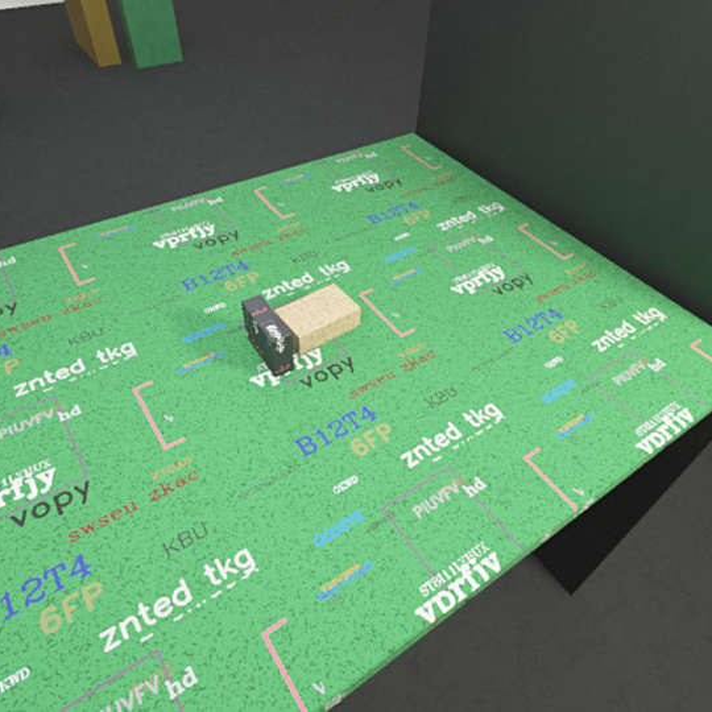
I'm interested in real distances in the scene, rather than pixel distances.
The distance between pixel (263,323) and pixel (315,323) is 2.7 inches.
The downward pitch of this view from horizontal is 47°.
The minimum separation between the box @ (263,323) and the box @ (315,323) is 0.5 inches.
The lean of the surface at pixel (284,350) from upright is 0°.
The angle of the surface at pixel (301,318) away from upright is 90°.
